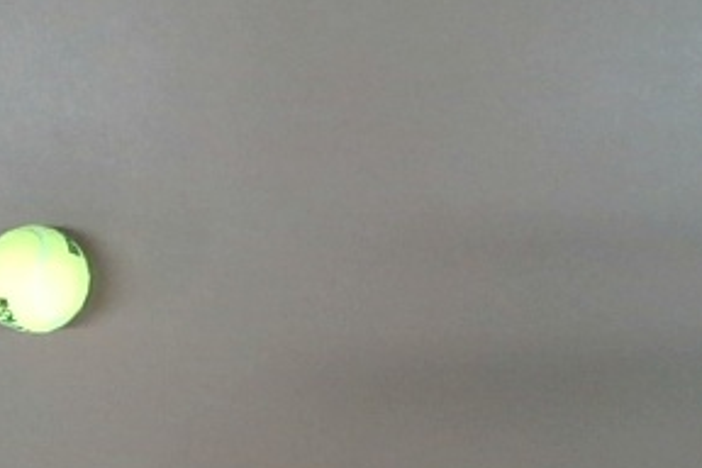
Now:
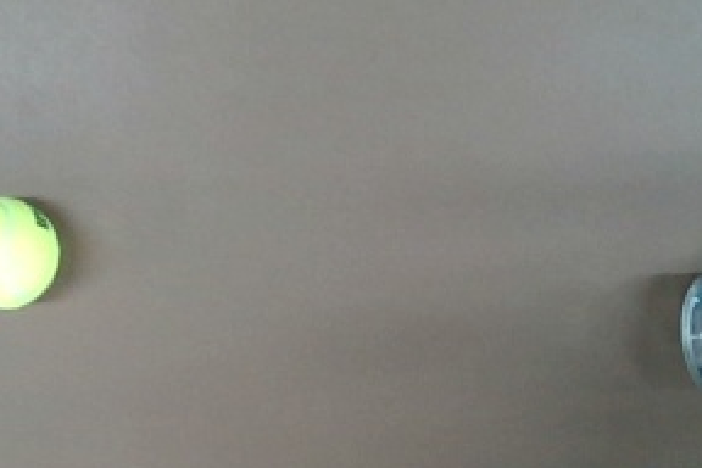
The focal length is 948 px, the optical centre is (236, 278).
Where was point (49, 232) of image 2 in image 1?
[81, 260]
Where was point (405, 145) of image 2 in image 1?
[423, 180]
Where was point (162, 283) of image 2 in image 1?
[187, 311]
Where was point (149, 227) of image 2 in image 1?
[176, 257]
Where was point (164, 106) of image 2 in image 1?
[193, 141]
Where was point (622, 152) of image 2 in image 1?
[630, 190]
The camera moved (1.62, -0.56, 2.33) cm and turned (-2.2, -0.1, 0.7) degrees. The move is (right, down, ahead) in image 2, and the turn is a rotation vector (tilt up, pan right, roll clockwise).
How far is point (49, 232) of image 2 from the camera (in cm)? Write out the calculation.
Match in image 1: (81, 260)
Lens distortion: small
Without the rotation = (81, 260) rotated by (2.2, 0.1, -0.7) degrees = (82, 225)
Disparity in x = 82 - 49 = 33 px
Pixels from centre = 82 - 236 = -154 px
Depth = (focal length * move right - pixels from centre * move ahead) / disparity = (948 * 1.62 - (-154) * 2.33) / 33 = (1535.76 - (-358.82)) / 33 = 1894.58 / 33 = 57.4 cm
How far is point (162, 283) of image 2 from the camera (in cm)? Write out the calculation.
Match in image 1: (187, 311)
Lens distortion: small
Without the rotation = (187, 311) rotated by (2.2, 0.1, -0.7) degrees = (189, 275)
Disparity in x = 189 - 162 = 27 px
Pixels from centre = 189 - 236 = -47 px
Depth = (focal length * move right - pixels from centre * move ahead) / disparity = (948 * 1.62 - (-47) * 2.33) / 27 = (1535.76 - (-109.51)) / 27 = 1645.27 / 27 = 60.9 cm
